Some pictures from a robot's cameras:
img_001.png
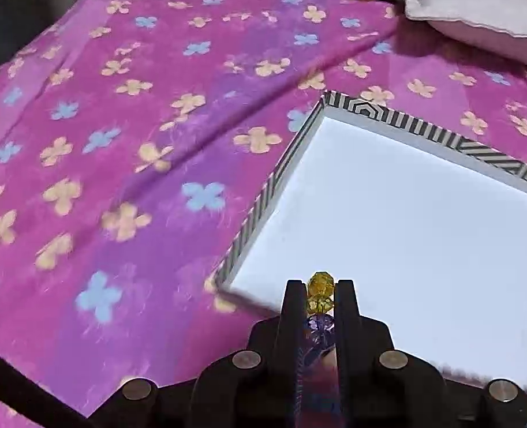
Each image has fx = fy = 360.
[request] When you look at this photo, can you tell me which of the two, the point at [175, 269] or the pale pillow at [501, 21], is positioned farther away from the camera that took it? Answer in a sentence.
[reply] Of the two, the point at [175, 269] and the pale pillow at [501, 21], the farther is the pale pillow at [501, 21].
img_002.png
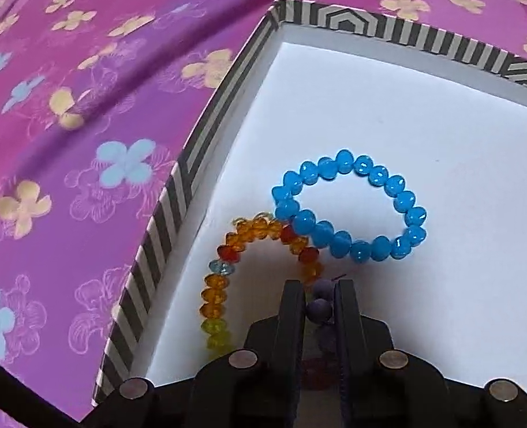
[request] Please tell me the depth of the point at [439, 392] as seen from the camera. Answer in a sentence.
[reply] The depth of the point at [439, 392] is 5.8 centimetres.
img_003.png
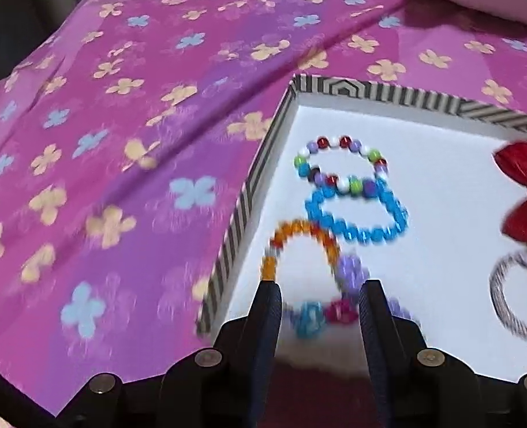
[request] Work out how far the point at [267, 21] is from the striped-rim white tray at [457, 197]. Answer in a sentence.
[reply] The estimated distance from the striped-rim white tray at [457, 197] to the point at [267, 21] is 34.9 centimetres.
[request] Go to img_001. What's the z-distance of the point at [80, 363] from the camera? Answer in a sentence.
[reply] The point at [80, 363] appears at a camera distance of 22.6 centimetres.
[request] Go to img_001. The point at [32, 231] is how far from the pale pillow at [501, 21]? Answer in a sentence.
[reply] From the pale pillow at [501, 21] to the point at [32, 231] it is 62.8 centimetres.
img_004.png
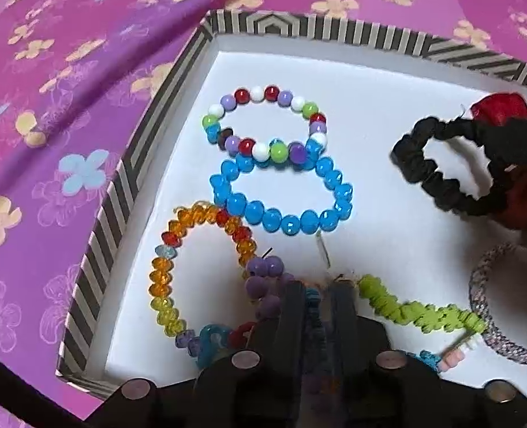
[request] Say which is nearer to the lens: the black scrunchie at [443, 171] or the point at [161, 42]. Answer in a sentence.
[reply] Depth-wise, of the black scrunchie at [443, 171] and the point at [161, 42], the nearer is the black scrunchie at [443, 171].
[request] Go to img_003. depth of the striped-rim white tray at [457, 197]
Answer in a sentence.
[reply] The striped-rim white tray at [457, 197] sits 24.2 centimetres from the camera.
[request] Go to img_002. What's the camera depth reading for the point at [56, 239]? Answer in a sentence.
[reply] Measured from the camera, the point at [56, 239] is 17.2 centimetres away.
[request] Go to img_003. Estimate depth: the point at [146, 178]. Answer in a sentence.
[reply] Looking through the camera, the point at [146, 178] is about 28.5 centimetres away.
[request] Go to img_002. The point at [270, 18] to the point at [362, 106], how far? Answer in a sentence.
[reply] distance from the point at [270, 18] to the point at [362, 106] is roughly 7.5 centimetres
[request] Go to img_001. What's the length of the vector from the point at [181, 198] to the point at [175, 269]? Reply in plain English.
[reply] Straight-line distance, the point at [181, 198] to the point at [175, 269]: 6.8 centimetres.
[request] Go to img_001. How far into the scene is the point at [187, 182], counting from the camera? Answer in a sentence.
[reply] Measured from the camera, the point at [187, 182] is 31.9 centimetres away.
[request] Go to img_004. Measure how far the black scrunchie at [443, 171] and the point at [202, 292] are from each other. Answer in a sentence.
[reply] The distance from the black scrunchie at [443, 171] to the point at [202, 292] is 14.5 centimetres.
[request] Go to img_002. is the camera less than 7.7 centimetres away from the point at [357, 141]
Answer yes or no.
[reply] no
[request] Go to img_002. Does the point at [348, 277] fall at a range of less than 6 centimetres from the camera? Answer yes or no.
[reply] no
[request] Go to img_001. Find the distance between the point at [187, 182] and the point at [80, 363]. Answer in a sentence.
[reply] The real-world distance between the point at [187, 182] and the point at [80, 363] is approximately 18.2 centimetres.
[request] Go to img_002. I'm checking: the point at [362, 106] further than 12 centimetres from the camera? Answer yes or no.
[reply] yes
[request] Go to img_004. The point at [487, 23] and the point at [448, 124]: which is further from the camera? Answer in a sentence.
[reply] Between the point at [448, 124] and the point at [487, 23], the one that lies farther from the camera is the point at [487, 23].
